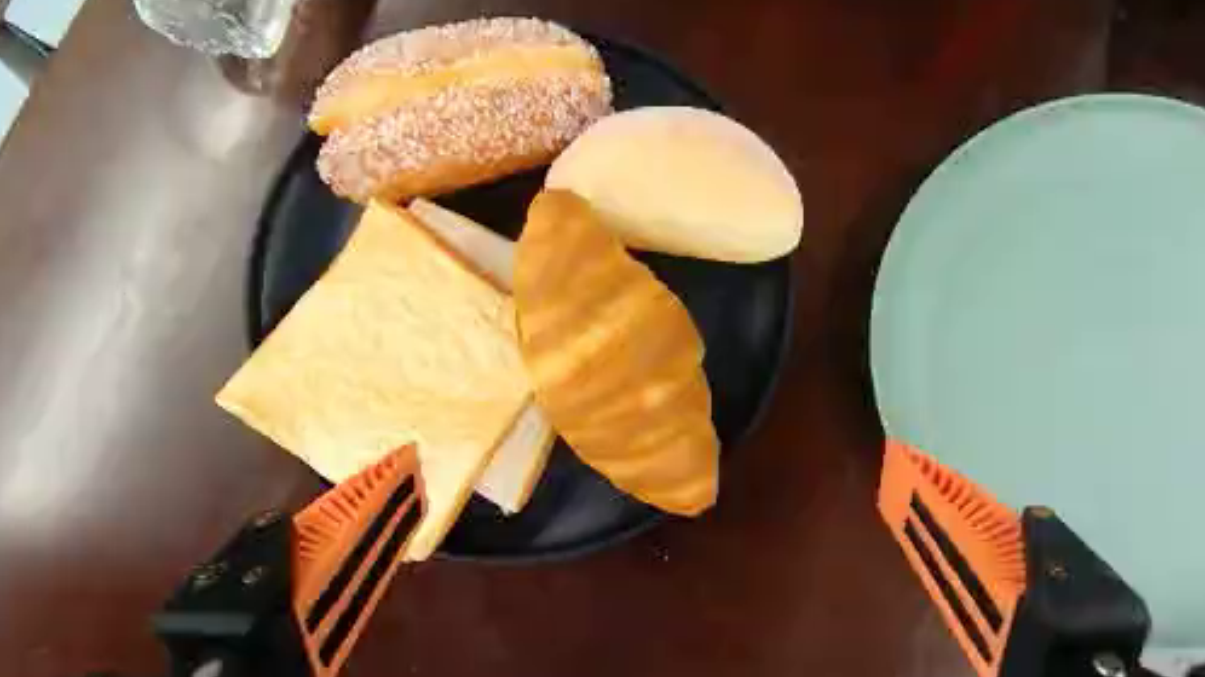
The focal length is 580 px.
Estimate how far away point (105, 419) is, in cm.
28.0
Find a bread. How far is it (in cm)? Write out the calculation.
Location: (690, 182)
Endpoints: (557, 161), (799, 198)
Size in the image = √((799 − 557)² + (198 − 161)²) = 245 px
Real size ≈ 10.6 cm
Depth = focal length × real size / size in the image = 580 × 10.6 / 245 = 25.1 cm
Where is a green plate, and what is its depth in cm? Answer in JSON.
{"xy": [1138, 325], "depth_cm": 27.6}
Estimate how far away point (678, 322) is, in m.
0.22
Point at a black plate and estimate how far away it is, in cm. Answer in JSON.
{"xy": [739, 303], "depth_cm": 27.9}
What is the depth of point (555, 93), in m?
0.25
